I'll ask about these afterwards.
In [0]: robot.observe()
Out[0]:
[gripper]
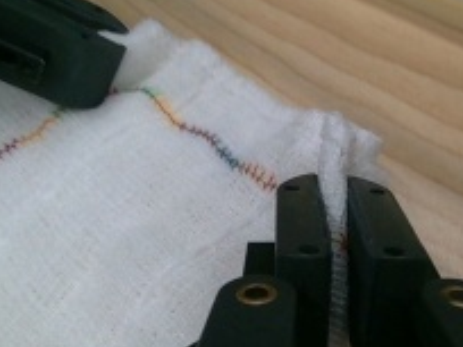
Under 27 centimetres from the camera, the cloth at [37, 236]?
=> yes
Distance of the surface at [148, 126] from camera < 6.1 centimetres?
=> no
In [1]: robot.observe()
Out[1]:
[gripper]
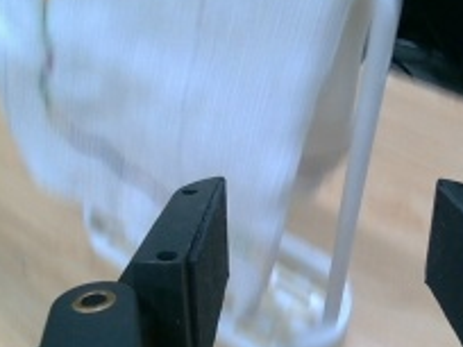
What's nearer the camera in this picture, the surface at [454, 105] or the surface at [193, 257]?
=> The surface at [193, 257], it seems.
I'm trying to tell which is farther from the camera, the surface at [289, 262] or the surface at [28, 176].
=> The surface at [28, 176] sits farther back.
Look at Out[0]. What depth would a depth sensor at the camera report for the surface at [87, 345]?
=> Looks like 9.8 centimetres.
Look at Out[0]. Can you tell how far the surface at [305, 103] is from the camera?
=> Estimated at 15.1 centimetres.
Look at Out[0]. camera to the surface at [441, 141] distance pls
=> The depth is 13.4 centimetres.
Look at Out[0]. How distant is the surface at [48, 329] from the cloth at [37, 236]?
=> It's about 2.5 centimetres.
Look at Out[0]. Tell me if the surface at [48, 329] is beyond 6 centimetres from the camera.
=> yes
